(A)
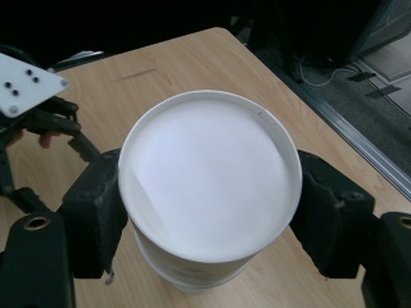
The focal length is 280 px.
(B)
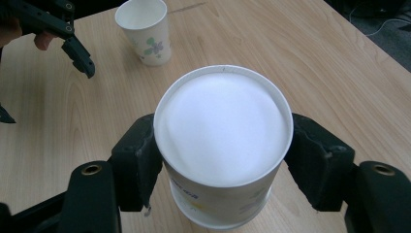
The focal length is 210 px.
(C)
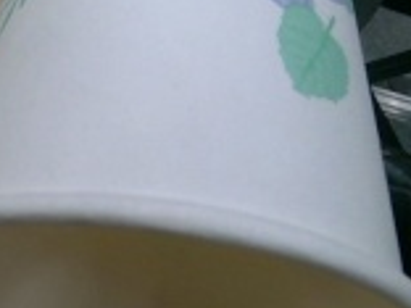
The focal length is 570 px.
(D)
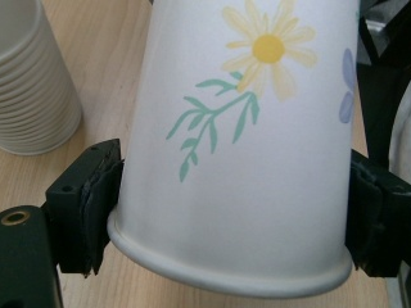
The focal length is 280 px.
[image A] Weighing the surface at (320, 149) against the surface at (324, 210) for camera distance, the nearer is the surface at (324, 210).
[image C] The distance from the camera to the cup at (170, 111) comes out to 0.053m.
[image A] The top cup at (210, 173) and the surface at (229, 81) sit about 0.471m from each other.
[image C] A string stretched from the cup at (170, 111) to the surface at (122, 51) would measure 0.007m.
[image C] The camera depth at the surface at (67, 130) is 0.051m.
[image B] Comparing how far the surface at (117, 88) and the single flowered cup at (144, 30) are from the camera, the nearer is the single flowered cup at (144, 30).
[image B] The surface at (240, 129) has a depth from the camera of 0.085m.
